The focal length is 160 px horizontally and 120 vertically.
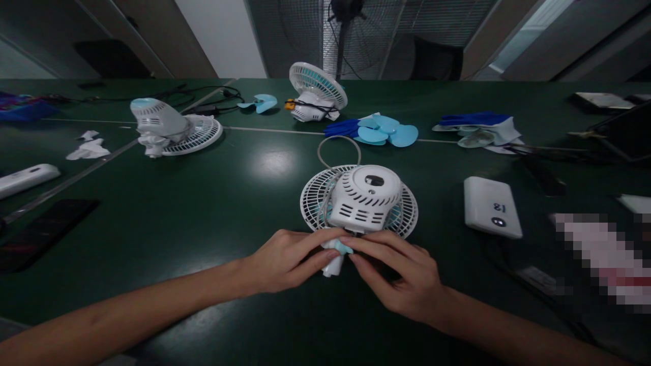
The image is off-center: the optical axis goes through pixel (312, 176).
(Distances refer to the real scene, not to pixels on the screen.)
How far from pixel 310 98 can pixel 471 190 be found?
51.8 cm

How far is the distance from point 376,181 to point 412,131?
38.2cm

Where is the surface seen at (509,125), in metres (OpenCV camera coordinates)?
(0.525, -0.180, 0.420)

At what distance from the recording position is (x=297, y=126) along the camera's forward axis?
1.819ft

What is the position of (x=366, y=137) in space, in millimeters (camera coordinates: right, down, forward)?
(152, -147, 445)

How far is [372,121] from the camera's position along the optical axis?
46.5cm

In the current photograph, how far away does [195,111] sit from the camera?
0.63 m

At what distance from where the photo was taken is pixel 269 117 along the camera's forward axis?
0.60m

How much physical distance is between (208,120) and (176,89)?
56.9cm

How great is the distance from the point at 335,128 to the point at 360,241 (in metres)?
0.45

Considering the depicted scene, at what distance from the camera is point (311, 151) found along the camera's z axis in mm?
505

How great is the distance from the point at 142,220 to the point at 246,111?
2.075 ft

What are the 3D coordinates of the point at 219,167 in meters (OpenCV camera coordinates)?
(-0.316, -0.042, 0.533)

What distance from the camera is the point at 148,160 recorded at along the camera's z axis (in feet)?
1.51

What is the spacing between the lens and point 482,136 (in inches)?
17.04

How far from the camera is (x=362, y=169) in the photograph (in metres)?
0.20

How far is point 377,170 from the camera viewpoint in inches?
8.02

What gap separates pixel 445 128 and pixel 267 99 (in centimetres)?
66.9
